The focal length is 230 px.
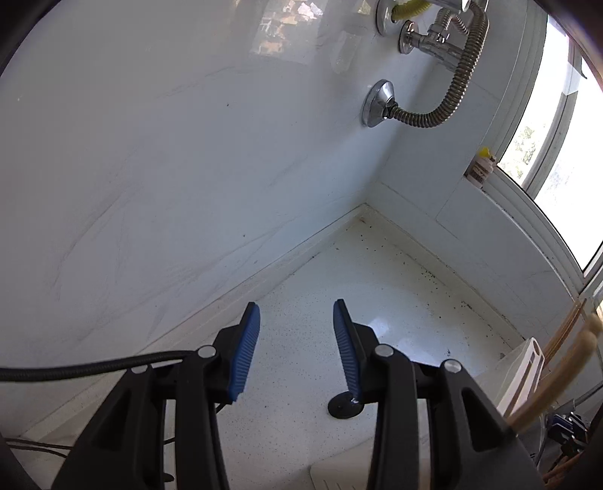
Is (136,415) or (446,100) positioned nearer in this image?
(136,415)

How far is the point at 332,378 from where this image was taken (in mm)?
237

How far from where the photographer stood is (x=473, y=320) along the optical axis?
38.9cm

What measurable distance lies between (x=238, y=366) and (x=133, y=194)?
0.304 feet

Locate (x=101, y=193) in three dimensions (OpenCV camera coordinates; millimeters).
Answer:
(-88, -27, 74)

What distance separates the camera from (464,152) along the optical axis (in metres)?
0.33

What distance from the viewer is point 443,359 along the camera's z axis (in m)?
0.29

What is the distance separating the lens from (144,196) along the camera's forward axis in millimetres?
97

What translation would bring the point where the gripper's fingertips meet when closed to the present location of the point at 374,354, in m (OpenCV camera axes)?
(0.028, 0.001, -0.057)

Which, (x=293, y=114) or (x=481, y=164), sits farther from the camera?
(x=481, y=164)

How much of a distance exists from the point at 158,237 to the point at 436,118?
10.10 inches

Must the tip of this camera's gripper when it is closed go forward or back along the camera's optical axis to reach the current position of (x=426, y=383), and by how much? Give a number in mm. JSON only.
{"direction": "back", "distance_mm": 69}

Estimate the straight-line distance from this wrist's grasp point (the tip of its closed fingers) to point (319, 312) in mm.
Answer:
177

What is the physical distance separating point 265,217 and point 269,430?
0.688 ft

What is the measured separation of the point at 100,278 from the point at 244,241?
0.13 meters

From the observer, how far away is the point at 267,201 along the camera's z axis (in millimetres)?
197

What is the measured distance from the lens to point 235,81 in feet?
0.30

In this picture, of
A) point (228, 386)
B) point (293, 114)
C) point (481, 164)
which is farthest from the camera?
point (481, 164)

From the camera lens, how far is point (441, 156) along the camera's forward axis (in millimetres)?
358

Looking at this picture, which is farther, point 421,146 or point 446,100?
point 421,146

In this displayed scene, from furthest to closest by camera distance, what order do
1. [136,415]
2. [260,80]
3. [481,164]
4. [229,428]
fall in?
[481,164], [229,428], [260,80], [136,415]

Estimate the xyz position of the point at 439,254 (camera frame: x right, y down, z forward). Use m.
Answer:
(0.313, 0.003, 0.442)

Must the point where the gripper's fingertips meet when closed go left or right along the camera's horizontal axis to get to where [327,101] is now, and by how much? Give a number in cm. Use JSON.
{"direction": "right", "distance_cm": 2.5}

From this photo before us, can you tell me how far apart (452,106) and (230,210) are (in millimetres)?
223

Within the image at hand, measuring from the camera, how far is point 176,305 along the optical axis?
18.3 cm

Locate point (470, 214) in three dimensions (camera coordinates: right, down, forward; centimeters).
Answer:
(34.9, -7.8, 36.7)

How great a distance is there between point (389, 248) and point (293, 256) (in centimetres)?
23.7
